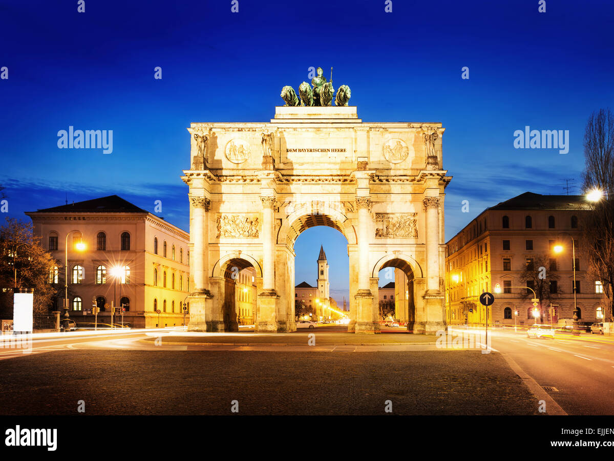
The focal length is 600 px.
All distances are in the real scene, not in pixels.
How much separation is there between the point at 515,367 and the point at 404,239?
93.6ft

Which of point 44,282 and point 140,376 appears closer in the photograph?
point 140,376

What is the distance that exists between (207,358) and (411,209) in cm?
2802

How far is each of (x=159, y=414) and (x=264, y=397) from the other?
7.99 ft

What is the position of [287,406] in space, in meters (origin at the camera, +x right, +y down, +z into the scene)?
(-0.33, 2.91, 9.89)

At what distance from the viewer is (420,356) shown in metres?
22.1

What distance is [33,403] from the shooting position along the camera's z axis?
33.5 feet

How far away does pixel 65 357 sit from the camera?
2101cm

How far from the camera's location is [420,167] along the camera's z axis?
45.5 metres

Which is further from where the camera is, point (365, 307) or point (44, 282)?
point (44, 282)

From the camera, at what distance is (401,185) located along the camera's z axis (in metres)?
45.6

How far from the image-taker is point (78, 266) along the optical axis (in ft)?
244

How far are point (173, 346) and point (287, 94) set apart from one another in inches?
1032

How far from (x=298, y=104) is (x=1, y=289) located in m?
31.5

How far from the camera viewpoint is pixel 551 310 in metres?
64.9

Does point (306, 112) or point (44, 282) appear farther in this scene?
point (44, 282)

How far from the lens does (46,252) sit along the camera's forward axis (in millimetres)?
69965

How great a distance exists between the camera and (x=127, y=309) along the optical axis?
72.6 m

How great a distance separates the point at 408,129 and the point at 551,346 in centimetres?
2115

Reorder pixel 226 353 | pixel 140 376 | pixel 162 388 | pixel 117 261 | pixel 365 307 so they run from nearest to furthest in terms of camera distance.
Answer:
1. pixel 162 388
2. pixel 140 376
3. pixel 226 353
4. pixel 365 307
5. pixel 117 261

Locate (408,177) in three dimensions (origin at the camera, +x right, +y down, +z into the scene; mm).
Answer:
(7683, -3999, 45213)

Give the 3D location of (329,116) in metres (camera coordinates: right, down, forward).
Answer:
(1.78, -9.00, 47.27)

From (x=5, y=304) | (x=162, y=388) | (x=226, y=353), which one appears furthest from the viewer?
(x=5, y=304)
